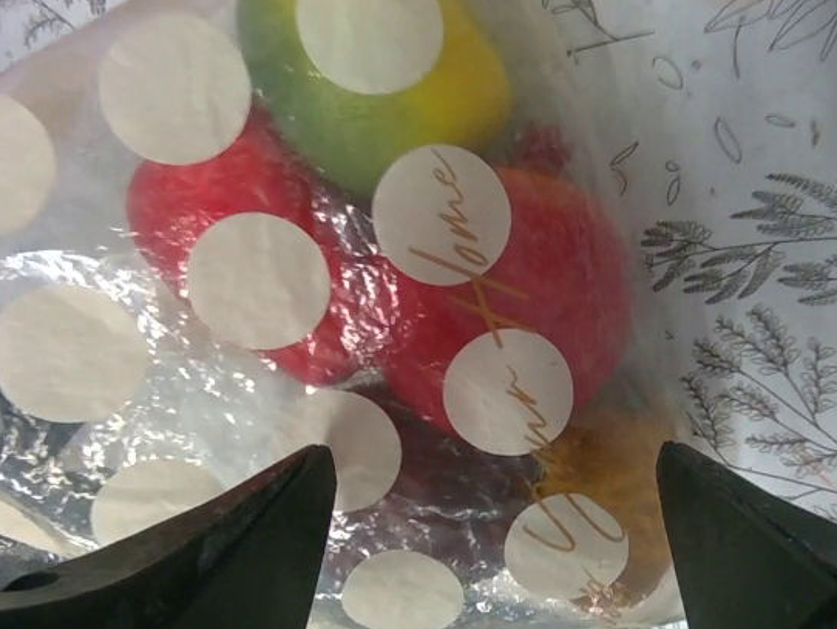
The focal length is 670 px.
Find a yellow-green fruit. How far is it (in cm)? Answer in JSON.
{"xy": [354, 129], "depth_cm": 13.3}
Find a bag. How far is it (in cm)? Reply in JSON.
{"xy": [244, 240], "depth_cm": 13.8}
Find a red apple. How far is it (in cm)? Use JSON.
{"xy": [254, 181], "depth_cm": 13.5}
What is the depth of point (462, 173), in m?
0.138
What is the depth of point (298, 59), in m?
0.130
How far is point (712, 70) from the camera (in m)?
0.175
